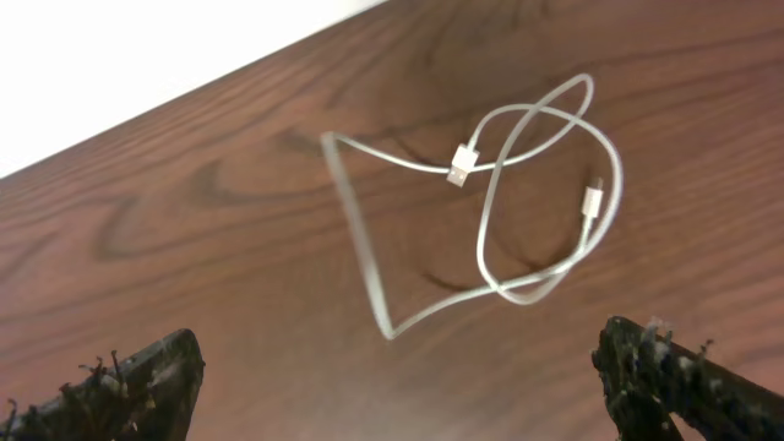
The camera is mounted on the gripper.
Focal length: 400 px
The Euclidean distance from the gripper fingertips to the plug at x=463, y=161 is 19.2cm.
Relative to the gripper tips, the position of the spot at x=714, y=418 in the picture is lower.
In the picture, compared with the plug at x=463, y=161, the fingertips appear lower.
